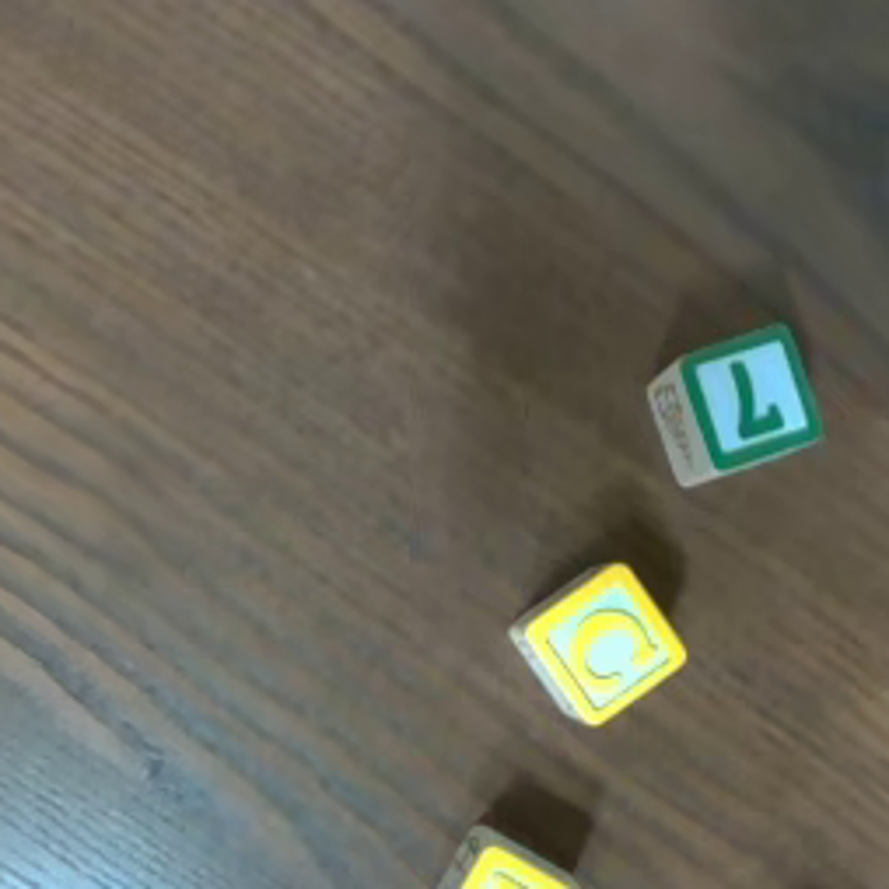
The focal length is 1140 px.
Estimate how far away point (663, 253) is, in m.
0.311
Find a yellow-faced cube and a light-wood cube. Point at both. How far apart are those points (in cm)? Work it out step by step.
Yellow-faced cube: pixel (600, 642), depth ≈ 27.5 cm
Light-wood cube: pixel (733, 393), depth ≈ 27.9 cm
Difference across the image ≈ 6.9 cm
Depth difference = 27.9 - 27.5 = 0.4 cm
Total distance = √(difference across the image² + depth difference²) = √(6.9² + 0.4²) = 6.9 cm
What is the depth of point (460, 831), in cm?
30.1
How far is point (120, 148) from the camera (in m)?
0.302
